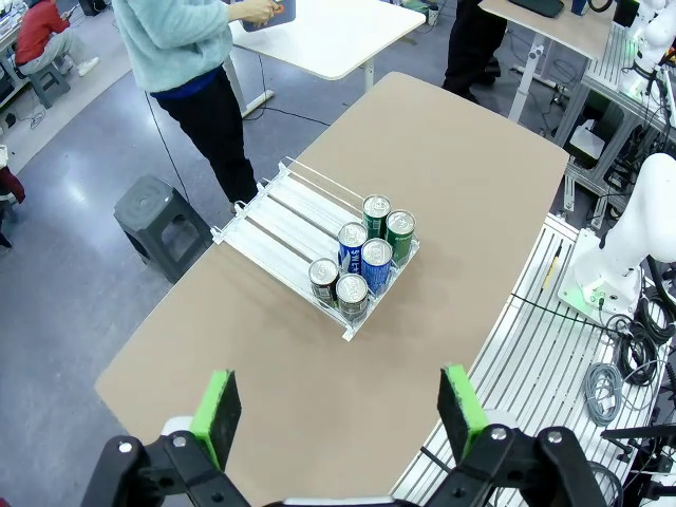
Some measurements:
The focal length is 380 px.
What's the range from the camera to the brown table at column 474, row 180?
roughly 86 cm
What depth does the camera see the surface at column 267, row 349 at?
roughly 70 cm
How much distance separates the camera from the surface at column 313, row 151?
roughly 93 cm
